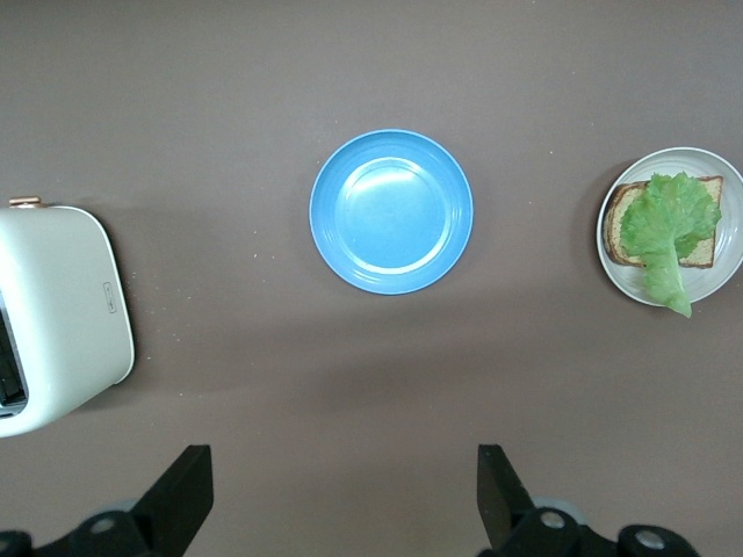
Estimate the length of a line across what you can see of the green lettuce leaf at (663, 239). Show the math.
Actual span ≈ 14.9 cm
Edges: (647, 294), (684, 173)
Span in the image = √((684 − 647)² + (294 − 173)²) = 127 px
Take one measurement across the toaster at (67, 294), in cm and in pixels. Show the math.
Actual span ≈ 23.3 cm
Edges: (67, 207), (67, 412)
Span in the image = 412 − 207 = 205 px
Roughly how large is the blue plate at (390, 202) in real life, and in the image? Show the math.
Actual span ≈ 19.9 cm
Edges: (391, 130), (391, 294)
Span in the image = 294 − 130 = 164 px
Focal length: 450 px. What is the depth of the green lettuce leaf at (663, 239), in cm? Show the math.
Depth = focal length × actual span / span in the image = 450 × 14.9 / 127 = 52.8 cm
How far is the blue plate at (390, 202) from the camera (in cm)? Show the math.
Depth = focal length × actual span / span in the image = 450 × 19.9 / 164 = 54.6 cm
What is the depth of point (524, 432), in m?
0.617
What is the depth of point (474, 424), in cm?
61.4
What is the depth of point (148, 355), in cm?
59.1
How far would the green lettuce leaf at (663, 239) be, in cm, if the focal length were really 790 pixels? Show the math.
Depth = focal length × actual span / span in the image = 790 × 14.9 / 127 = 92.7 cm
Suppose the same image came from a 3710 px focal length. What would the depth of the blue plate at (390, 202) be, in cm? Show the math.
Depth = focal length × actual span / span in the image = 3710 × 19.9 / 164 = 450.2 cm
